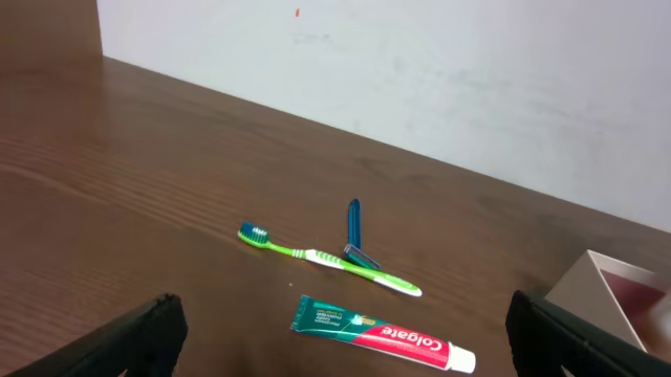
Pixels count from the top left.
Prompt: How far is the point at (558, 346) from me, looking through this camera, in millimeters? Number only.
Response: 73

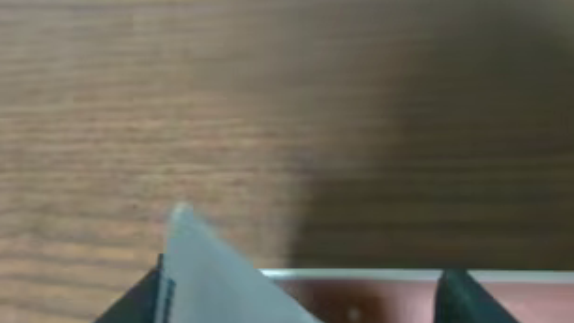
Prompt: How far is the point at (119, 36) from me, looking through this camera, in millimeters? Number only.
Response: 329

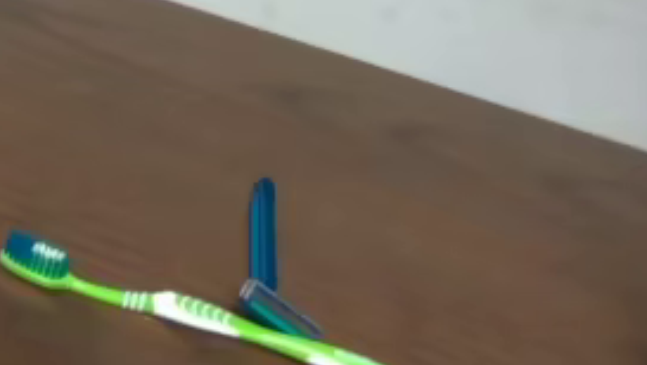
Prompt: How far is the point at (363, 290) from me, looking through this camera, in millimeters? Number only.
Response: 389

